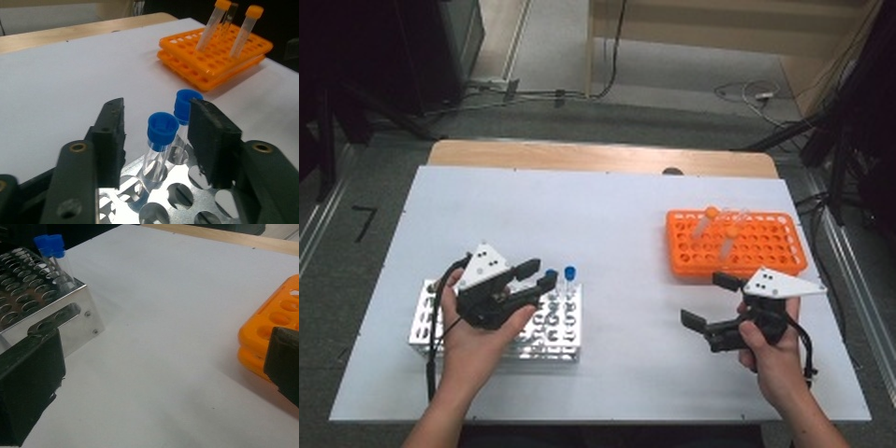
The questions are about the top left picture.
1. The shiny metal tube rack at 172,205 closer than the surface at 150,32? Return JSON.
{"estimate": true}
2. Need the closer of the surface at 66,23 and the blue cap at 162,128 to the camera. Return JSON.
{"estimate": "blue cap at 162,128"}
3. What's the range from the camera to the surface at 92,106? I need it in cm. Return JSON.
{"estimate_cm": 28}
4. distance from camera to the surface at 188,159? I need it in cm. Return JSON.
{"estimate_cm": 16}
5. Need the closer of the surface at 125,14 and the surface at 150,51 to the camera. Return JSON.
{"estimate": "surface at 150,51"}
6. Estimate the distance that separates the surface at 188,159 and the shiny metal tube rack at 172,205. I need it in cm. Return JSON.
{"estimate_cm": 4}
